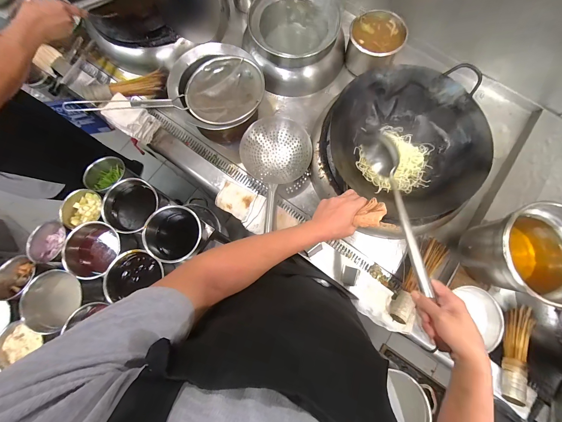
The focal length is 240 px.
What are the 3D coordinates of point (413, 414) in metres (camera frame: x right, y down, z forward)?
(0.440, 0.677, 0.804)

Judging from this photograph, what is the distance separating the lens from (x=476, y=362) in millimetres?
369

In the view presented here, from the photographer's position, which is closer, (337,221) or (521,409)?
(337,221)

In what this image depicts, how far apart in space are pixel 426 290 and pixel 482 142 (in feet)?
1.589

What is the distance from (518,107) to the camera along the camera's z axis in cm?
88.7

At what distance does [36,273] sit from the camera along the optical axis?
26.32 inches

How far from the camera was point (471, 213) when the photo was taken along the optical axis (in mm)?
833

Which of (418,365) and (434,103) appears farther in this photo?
(418,365)

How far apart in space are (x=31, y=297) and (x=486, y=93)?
63.05 inches

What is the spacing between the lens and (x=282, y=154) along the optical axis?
84.7 cm

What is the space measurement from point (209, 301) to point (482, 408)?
16.96 inches

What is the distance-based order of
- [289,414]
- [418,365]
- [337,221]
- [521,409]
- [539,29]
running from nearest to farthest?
[289,414] < [337,221] < [521,409] < [539,29] < [418,365]

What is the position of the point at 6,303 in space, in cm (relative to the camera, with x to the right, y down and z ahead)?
(-72.7, 24.5, 63.9)

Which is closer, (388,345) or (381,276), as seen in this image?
(381,276)

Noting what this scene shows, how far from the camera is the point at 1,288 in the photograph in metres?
0.678

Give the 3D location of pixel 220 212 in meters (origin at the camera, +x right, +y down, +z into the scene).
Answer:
(-0.281, 0.009, 1.119)

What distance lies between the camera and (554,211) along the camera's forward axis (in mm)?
601

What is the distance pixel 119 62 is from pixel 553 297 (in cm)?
152.4

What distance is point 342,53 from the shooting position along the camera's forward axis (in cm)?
89.5

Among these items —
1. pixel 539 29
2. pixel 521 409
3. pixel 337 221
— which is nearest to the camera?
pixel 337 221

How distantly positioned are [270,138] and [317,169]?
20.3 cm

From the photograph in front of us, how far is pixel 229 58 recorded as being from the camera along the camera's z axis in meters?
0.734

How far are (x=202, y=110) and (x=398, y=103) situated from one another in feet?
2.004
